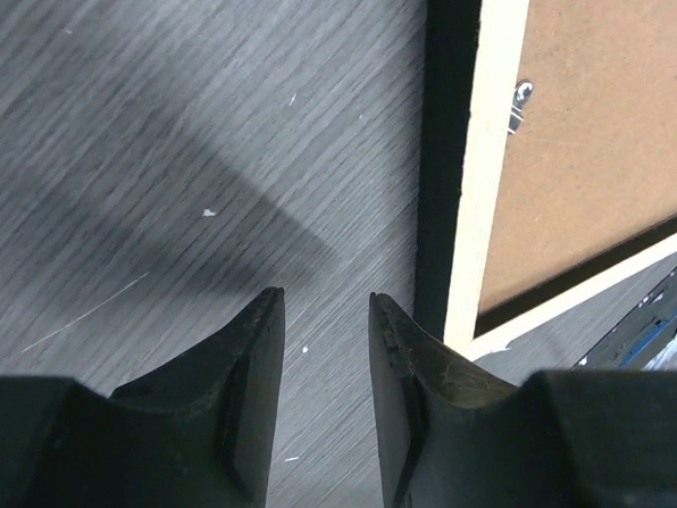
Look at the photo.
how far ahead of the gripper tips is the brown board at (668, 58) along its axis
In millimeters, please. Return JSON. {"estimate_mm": 82}
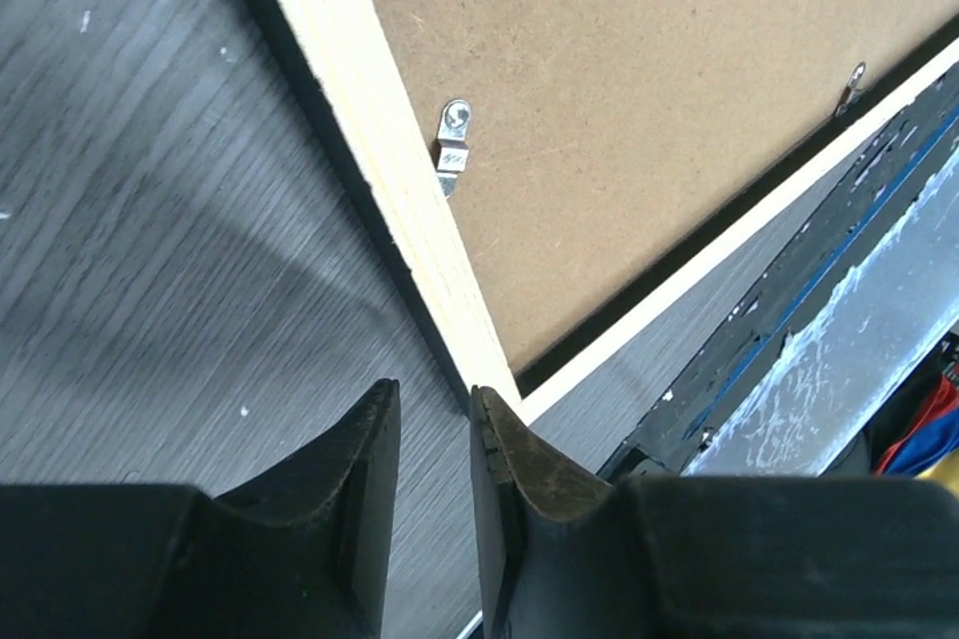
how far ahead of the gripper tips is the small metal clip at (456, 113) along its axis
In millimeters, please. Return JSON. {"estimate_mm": 36}
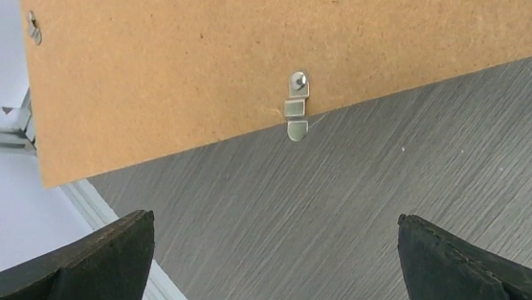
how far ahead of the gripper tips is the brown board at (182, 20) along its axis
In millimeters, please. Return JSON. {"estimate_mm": 69}
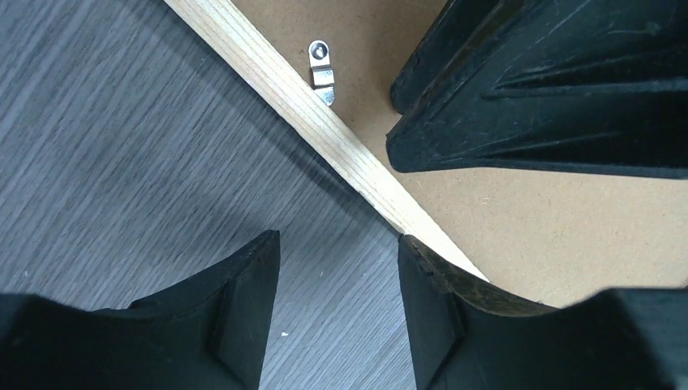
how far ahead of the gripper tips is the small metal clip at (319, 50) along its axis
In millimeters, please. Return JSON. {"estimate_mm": 39}
